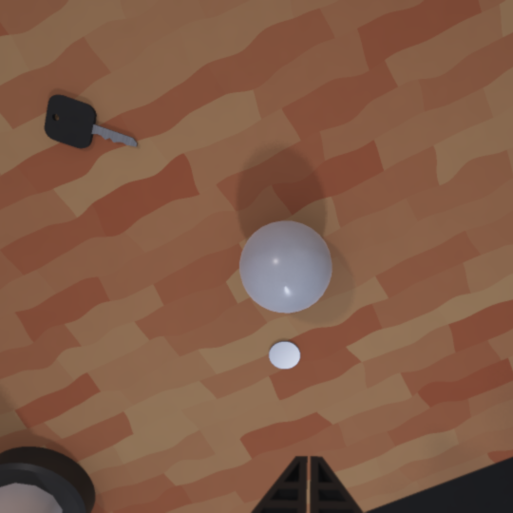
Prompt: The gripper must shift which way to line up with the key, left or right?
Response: Left

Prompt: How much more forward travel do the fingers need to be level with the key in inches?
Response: 6.6 inches

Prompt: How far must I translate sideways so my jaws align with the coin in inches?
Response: 0.8 inches to the left

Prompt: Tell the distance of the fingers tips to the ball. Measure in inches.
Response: 4.8 inches

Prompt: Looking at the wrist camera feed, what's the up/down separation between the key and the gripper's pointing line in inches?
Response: 3.8 inches up

